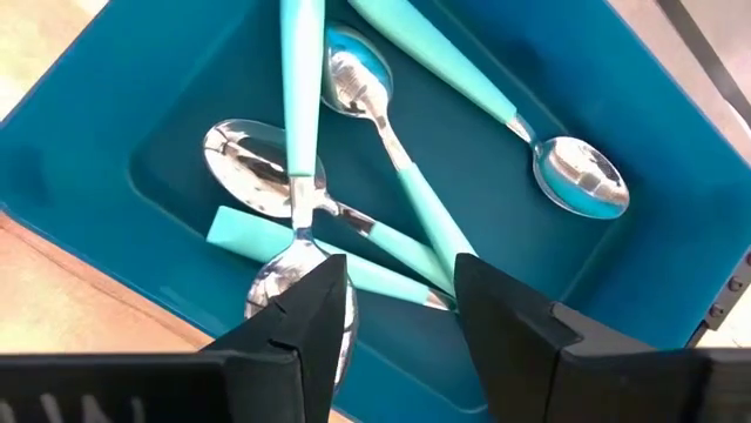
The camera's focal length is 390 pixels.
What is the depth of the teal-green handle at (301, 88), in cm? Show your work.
Real span ≈ 1.4 cm
Endpoints: (284, 88), (319, 88)
Apparent span = 319 - 284 = 35 px
Depth = focal length × real span / apparent span = 390 × 1.4 / 35 = 15.6 cm
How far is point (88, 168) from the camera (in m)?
0.152
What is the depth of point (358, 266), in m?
0.193
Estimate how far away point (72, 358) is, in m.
0.034
